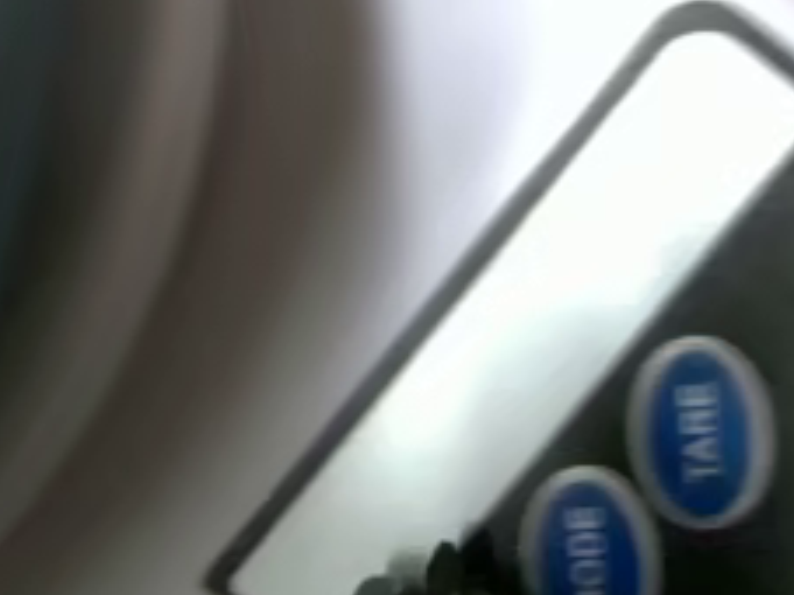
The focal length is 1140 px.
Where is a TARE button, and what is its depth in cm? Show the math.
Position in the image: (704, 446)
Opposite edges: (687, 337), (714, 528)
Apparent span = sqrt((714 - 687)^2 + (528 - 337)^2) = 193 px
Real span: about 1.6 cm
Depth = focal length * real span / apparent span = 1140 * 1.6 / 193 = 9.5 cm
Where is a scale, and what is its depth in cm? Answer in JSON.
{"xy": [582, 162], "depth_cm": 9.7}
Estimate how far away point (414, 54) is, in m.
0.101
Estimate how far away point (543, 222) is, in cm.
9.7
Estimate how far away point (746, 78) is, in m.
0.095
